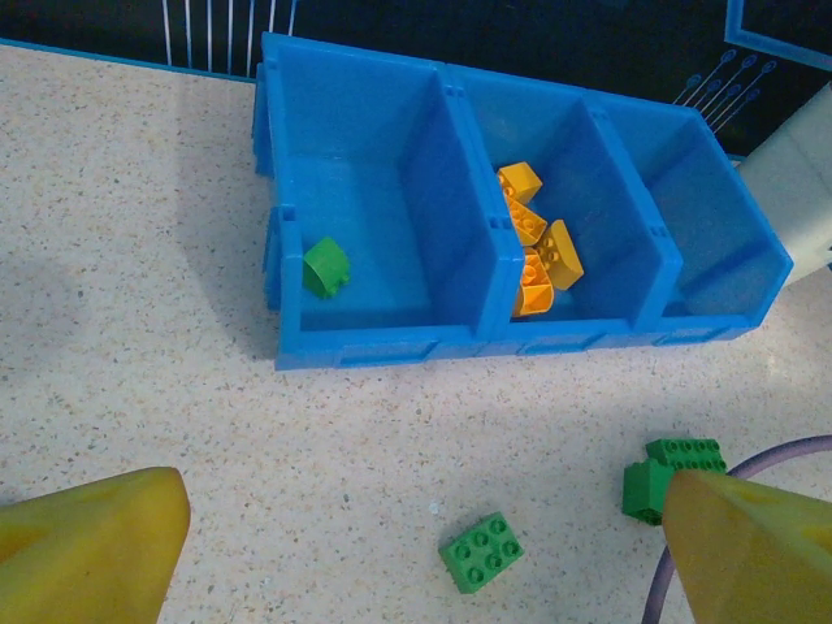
Question: To approach the small green plastic brick at pixel (486, 549) from its side facing toward the gripper, should you come in from the right or left, in the camera's view?
Answer: Left

Question: If this image had been mistakenly mirrored left-to-right, on which side of the small green plastic brick at pixel (486, 549) would the green lego at pixel (677, 454) appear, left or right?
Answer: Left

Question: If the items were listed from top to bottom as they appear in the image, would the small green plastic brick at pixel (486, 549) come after the green lego at pixel (677, 454)?
Answer: Yes

